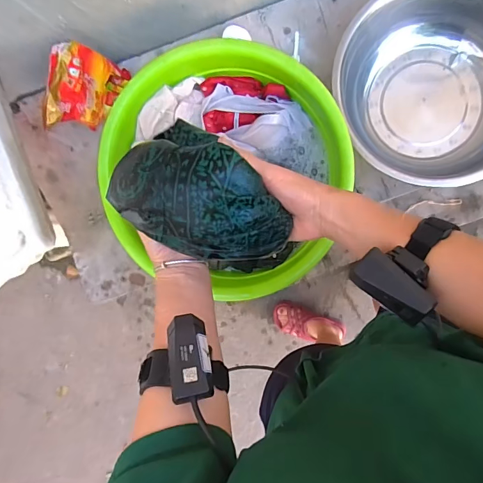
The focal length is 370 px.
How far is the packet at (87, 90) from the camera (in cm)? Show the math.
Opposite edges: (47, 77), (131, 77)
Physical size ~ 15.3 cm
Size in pixels = 131 - 47 = 84 px
Depth = focal length * physical size / size in pixels = 370 * 15.3 / 84 = 67.4 cm
